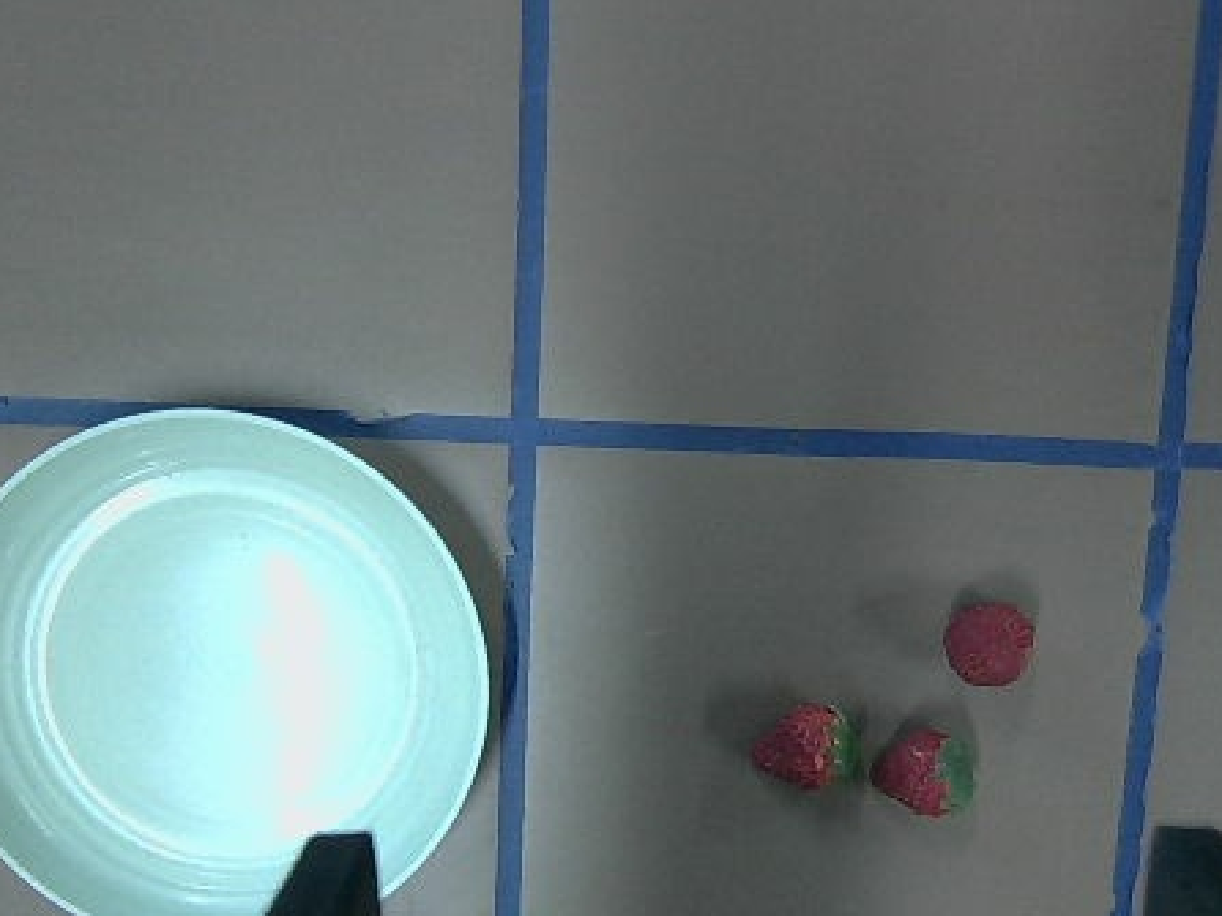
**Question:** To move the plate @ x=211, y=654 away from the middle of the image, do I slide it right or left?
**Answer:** left

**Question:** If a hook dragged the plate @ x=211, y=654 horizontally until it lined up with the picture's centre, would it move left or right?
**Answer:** right

